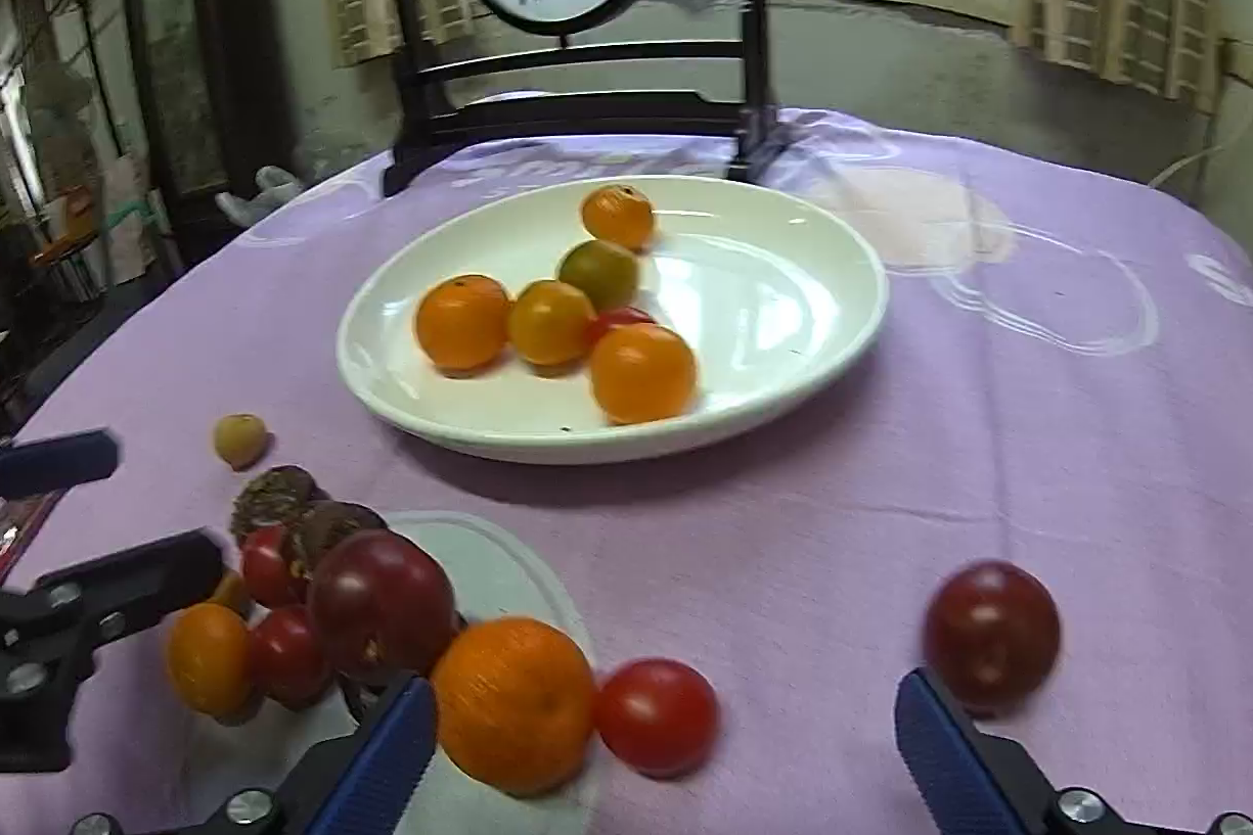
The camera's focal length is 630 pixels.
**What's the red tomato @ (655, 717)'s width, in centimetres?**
Approximately 3.2 centimetres.

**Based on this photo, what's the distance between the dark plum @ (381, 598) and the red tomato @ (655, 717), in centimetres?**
7.0 centimetres or so.

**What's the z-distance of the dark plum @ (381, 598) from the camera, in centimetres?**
It's roughly 13.5 centimetres from the lens.

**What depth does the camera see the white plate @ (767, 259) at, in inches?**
I'd estimate 12.6 inches.

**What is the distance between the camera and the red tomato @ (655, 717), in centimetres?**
I'd say 14.3 centimetres.

